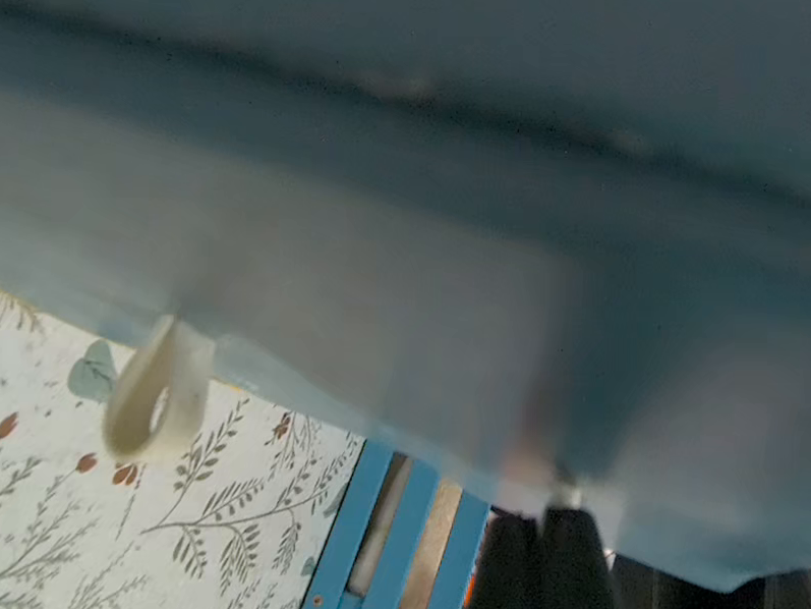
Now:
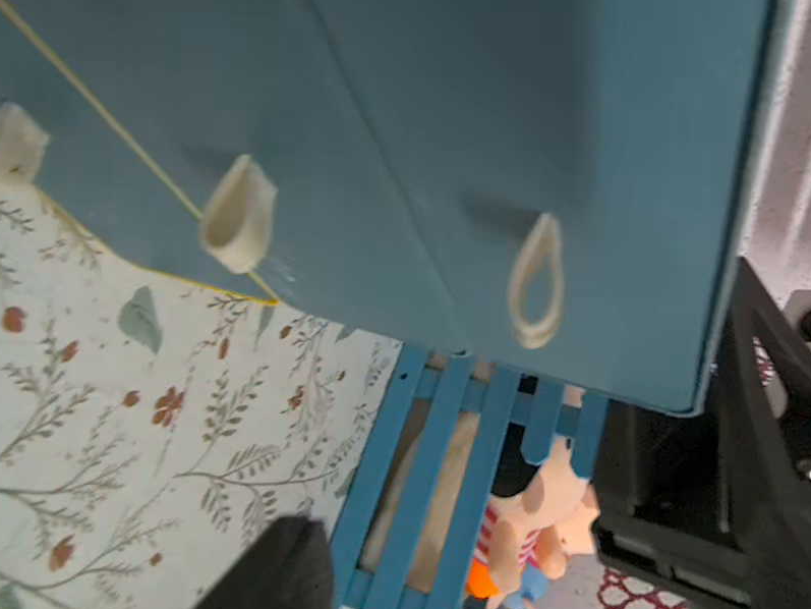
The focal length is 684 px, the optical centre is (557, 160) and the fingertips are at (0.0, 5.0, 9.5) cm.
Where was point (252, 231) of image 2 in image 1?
[180, 408]
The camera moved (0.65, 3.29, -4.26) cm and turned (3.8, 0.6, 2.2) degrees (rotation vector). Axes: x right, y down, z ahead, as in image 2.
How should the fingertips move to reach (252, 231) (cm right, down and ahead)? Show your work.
Match in image 1: (180, 408)
Lens distortion: small
Without the rotation = (180, 408) rotated by (-3.8, -0.6, -2.2) degrees = (171, 477)
Parallax in y = 477 - 231 = 246 px
Pixels from centre = 477 - 160 = 317 px
Depth = (focal length * move down - pixels from centre * move ahead) / parallax = (684 * 3.29 - 317 * (-4.26)) / 246 = (2250.36 - (-1350.42)) / 246 = 3600.78 / 246 = 14.6 cm
Right of the camera = (x - centre x) * depth / focal length = (252 - 557) * 14.6 / 684 = -6.5 cm
Down from the camera = (y - centre y) * depth / focal length = (231 - 160) * 14.6 / 684 = 1.5 cm
Offset = (right, down, depth) - fingertips = (-6.5, 1.5, 14.6) - (0.0, 5.0, 9.5) = (-6.5, -3.5, 5.1) cm
Between the fingers? no
